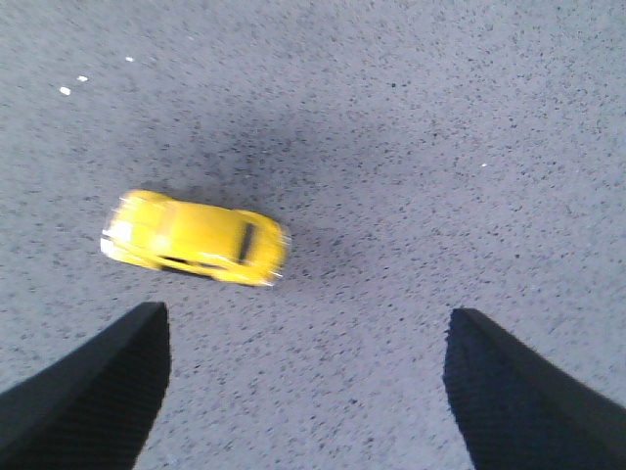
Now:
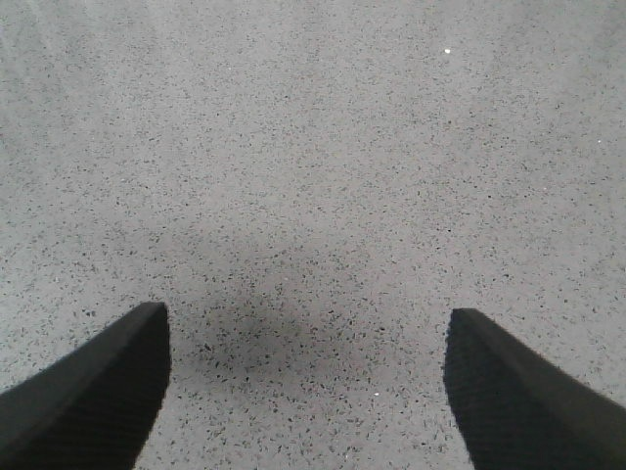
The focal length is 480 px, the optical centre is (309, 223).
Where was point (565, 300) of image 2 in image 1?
hidden
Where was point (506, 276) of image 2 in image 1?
hidden
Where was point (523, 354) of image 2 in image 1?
on the gripper
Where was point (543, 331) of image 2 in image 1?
hidden
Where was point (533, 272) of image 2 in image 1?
hidden
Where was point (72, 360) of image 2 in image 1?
on the gripper
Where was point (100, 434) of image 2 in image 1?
on the gripper
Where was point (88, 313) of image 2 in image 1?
hidden
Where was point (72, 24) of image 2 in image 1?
out of view
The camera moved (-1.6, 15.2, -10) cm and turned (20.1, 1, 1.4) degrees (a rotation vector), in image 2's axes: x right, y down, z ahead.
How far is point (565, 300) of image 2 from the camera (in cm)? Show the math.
Same point in image 1: hidden, so can't triangulate
Depth by eye ≈ 35.2 cm
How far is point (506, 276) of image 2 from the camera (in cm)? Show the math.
Same point in image 1: hidden, so can't triangulate
Depth by eye ≈ 36.0 cm
